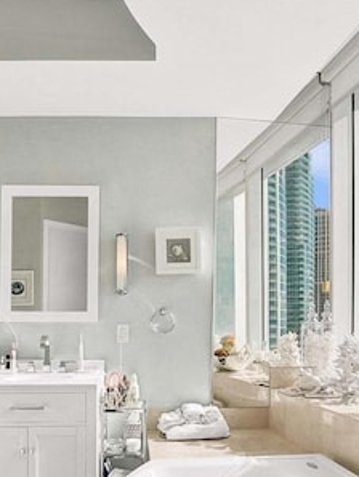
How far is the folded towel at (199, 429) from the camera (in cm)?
271.1
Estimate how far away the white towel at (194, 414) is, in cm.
288.5
